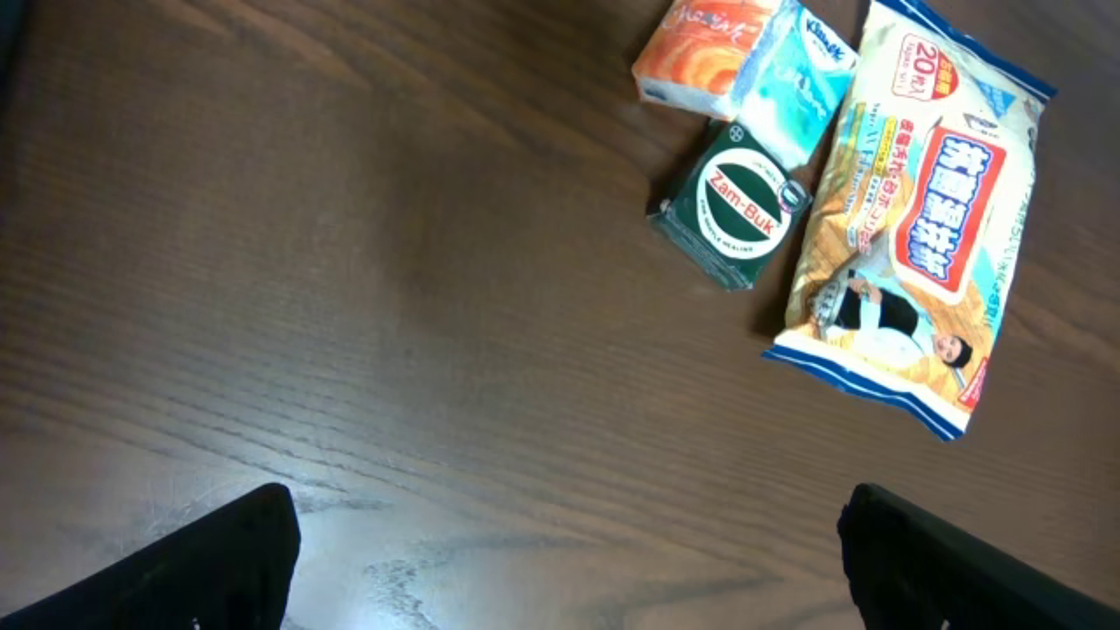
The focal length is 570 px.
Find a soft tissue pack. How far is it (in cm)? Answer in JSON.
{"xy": [791, 79], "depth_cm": 28.7}
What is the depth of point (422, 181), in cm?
26.8
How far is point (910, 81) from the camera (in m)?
0.305
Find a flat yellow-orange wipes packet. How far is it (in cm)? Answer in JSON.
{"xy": [919, 195], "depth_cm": 30.1}
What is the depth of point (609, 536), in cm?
29.4
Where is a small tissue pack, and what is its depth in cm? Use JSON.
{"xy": [700, 51], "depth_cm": 26.1}
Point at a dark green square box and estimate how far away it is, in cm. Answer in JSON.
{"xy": [735, 209], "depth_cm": 28.5}
